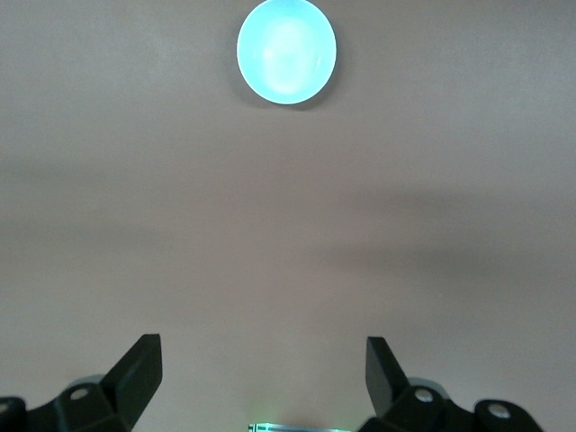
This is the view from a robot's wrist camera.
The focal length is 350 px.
What's the straight distance from the spot at (122, 39) over to the blue bowl near (285, 50)?
roughly 0.217 meters
The blue bowl near (285, 50) is how far from the camera?
roughly 0.454 meters
Quick one: depth of the spot at (4, 242)?
roughly 0.541 meters
Could you check which is nearer to the camera, the spot at (271, 346) or the spot at (122, 39)?
the spot at (122, 39)
